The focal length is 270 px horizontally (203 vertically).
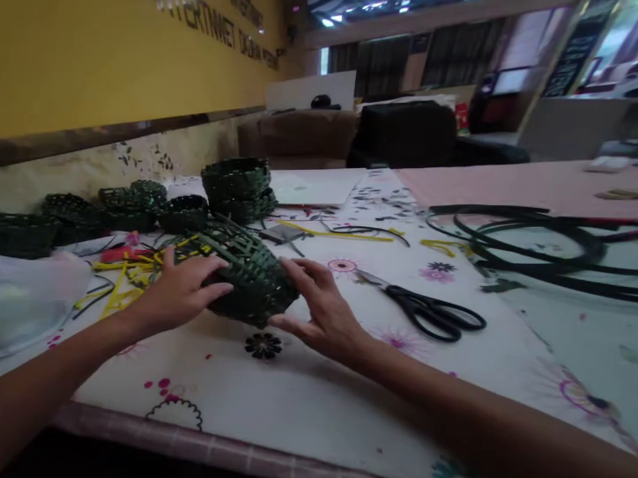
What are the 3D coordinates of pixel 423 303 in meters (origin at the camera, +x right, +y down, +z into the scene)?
(0.141, 0.126, 0.471)

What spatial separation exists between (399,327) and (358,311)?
2.23 inches

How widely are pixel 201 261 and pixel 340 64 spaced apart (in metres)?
5.66

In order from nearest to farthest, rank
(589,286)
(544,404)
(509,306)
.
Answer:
(544,404) → (509,306) → (589,286)

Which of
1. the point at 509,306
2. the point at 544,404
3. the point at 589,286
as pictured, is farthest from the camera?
the point at 589,286

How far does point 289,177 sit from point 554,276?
2.684 feet

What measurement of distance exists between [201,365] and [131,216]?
0.54 meters

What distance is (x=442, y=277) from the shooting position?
564mm

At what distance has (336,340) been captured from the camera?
299mm

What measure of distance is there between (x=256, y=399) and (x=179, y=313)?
0.557ft

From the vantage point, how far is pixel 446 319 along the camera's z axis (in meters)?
0.45

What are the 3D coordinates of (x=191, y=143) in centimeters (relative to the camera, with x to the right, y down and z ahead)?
(-67.0, -68.8, 134.8)

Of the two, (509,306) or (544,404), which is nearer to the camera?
(544,404)

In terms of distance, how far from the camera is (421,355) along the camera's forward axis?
1.310 ft

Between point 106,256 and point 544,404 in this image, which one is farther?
point 106,256

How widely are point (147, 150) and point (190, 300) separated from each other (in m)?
1.08

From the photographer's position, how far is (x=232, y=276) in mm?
313

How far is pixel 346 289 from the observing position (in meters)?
0.51

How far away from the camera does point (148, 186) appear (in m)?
0.84

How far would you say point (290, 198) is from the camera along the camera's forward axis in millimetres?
910

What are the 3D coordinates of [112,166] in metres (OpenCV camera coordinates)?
(-0.707, -0.345, 0.794)

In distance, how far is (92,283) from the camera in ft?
1.49
